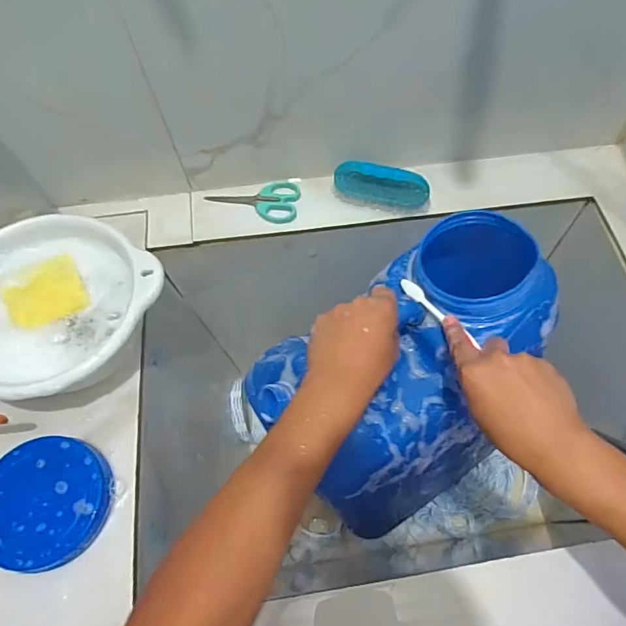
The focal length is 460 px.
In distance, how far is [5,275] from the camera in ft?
1.702

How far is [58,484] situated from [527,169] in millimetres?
671

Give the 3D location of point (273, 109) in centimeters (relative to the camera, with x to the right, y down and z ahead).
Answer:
(-4.4, -23.2, 55.0)

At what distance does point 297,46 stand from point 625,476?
0.486 meters

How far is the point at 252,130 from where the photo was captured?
57.2 centimetres

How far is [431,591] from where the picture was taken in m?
0.387

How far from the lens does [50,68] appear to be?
0.497 meters

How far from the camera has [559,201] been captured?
24.21 inches

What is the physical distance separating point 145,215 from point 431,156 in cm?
41.7

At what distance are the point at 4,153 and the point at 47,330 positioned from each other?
0.211 metres

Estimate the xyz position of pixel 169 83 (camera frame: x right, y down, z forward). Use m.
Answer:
(-0.152, -0.244, 0.523)

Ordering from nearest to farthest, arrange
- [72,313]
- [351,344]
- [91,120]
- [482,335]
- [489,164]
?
[351,344], [482,335], [72,313], [91,120], [489,164]

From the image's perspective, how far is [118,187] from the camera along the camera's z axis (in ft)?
2.082

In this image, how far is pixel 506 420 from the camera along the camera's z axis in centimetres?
32.3

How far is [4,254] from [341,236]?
15.77 inches

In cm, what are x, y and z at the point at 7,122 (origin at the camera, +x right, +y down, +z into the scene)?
(-31.4, -19.5, 51.3)

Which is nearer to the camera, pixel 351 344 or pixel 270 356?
pixel 351 344

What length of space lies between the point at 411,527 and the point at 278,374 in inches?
19.96

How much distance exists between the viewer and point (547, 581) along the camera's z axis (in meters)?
0.393

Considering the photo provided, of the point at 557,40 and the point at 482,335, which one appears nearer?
the point at 482,335

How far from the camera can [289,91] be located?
541 mm

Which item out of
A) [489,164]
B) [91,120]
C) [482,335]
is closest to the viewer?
[482,335]
